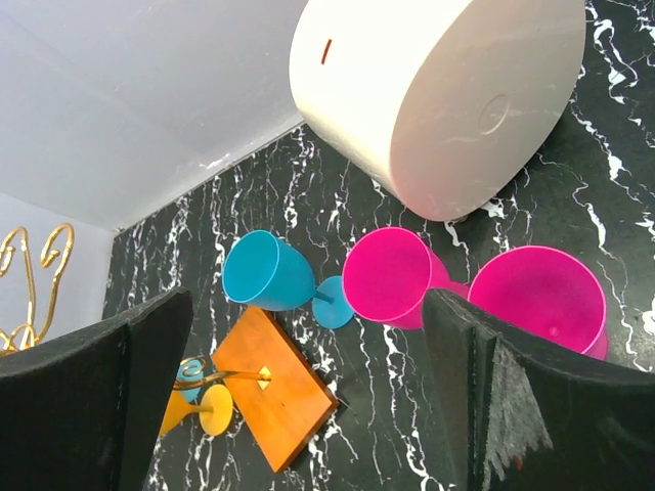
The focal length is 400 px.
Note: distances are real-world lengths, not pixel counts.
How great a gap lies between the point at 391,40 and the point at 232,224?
1.674 feet

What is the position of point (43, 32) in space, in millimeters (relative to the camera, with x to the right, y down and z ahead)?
(-411, -314, 576)

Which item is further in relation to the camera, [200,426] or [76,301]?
[76,301]

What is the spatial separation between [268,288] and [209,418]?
1.056ft

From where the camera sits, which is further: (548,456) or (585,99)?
(585,99)

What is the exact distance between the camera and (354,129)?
13.64 inches

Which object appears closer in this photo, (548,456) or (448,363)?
(548,456)

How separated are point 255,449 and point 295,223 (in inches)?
13.26

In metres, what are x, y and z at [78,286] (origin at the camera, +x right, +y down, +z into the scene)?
(-0.579, 0.087, 0.925)

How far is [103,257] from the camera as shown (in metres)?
0.994

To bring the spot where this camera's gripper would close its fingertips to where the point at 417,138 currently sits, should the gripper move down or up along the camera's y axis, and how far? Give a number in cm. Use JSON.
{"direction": "up", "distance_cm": 10.7}

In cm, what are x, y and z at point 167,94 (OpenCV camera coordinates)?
(-27.7, -26.6, 68.7)

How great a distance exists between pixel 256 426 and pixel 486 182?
422 mm

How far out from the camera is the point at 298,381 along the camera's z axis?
524 mm

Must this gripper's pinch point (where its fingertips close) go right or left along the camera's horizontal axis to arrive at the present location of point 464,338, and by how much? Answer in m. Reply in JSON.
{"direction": "right", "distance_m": 0.045}

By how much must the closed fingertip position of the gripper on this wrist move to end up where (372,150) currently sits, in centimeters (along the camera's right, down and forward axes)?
(4.5, -10.0, 19.0)

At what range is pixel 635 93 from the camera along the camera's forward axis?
0.422 m

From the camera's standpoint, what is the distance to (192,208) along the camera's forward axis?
0.842 meters

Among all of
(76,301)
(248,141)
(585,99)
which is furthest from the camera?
(76,301)

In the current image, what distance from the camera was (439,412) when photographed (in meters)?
0.432

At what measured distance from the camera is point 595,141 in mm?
429

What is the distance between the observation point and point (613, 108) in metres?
0.429

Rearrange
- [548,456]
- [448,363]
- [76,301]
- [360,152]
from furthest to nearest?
1. [76,301]
2. [360,152]
3. [448,363]
4. [548,456]

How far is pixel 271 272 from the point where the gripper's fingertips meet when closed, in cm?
35.0

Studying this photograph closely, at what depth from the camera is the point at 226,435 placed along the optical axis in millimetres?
592

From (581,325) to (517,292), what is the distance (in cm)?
6.9

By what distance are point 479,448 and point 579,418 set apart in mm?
44
